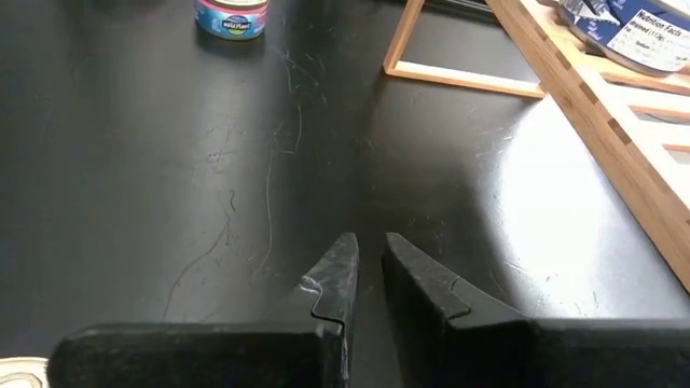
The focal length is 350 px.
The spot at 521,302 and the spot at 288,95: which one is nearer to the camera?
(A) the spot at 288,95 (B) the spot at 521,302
(B)

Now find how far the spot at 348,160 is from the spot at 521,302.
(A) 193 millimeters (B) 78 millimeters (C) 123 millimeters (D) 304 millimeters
(A)

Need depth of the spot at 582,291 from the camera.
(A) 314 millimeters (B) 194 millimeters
(A)

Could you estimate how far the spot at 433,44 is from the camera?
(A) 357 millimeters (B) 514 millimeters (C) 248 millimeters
(B)

